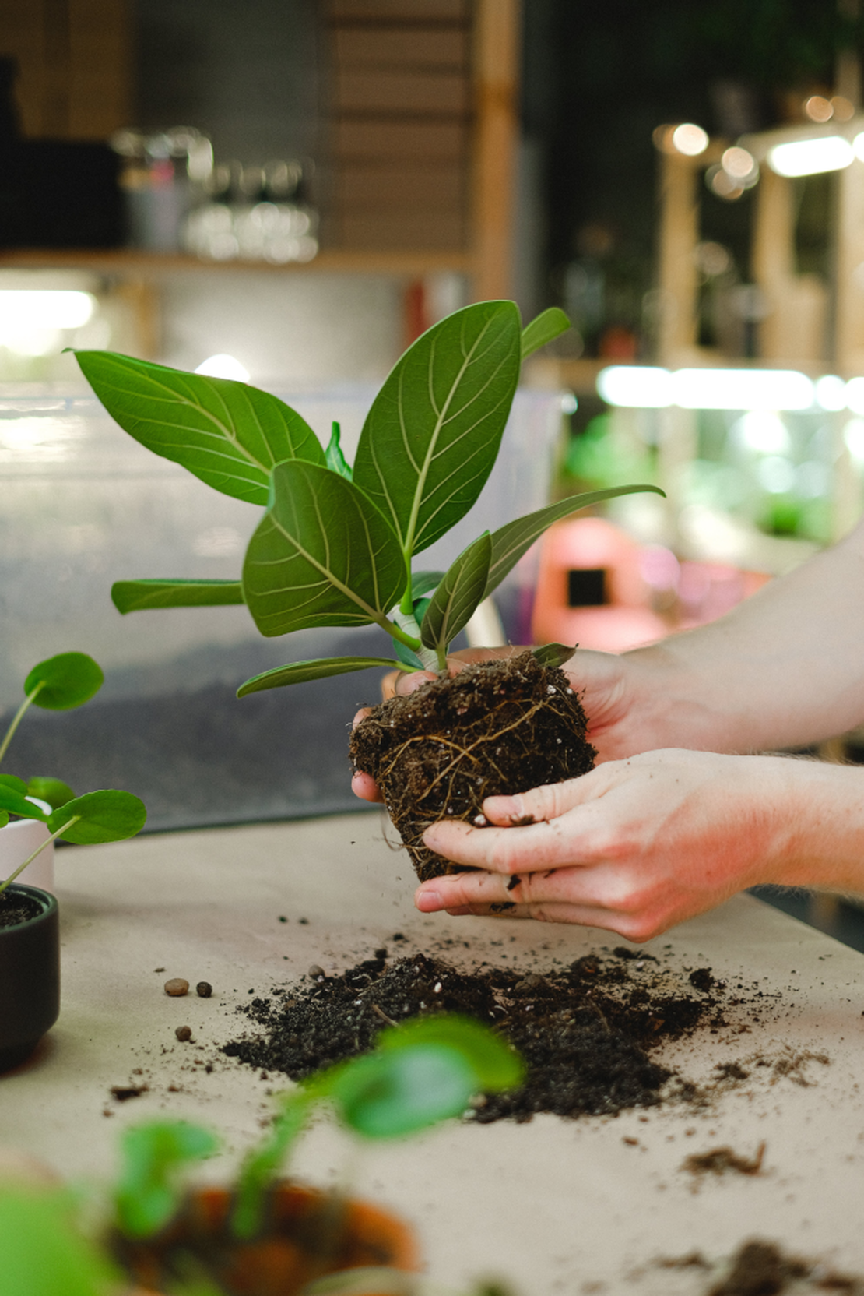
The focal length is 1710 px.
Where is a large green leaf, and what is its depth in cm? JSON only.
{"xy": [439, 421], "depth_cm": 77.0}
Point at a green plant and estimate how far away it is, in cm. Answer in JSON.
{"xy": [341, 503], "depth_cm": 72.3}
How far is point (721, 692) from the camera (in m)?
0.992
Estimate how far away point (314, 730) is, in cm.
109.0
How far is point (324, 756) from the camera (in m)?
1.092
